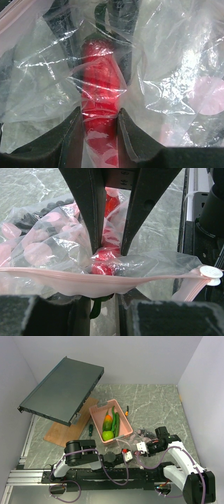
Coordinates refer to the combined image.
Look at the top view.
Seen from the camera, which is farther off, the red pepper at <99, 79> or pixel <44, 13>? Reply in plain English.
the red pepper at <99, 79>
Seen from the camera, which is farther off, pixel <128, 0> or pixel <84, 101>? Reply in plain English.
pixel <84, 101>
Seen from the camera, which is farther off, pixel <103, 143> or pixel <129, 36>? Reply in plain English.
pixel <103, 143>
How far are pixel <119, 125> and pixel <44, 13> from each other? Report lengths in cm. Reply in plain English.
Around 7 centimeters.
